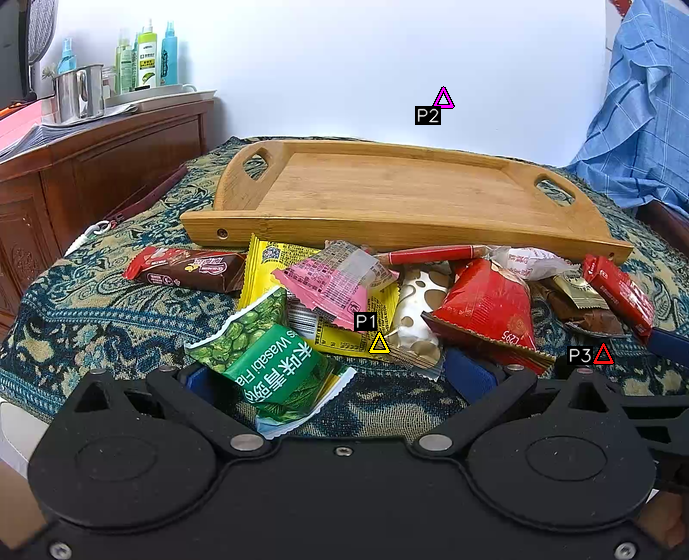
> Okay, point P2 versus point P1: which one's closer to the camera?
Point P1.
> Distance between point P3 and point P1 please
About 15.0 centimetres.
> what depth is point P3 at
About 15.0 centimetres.
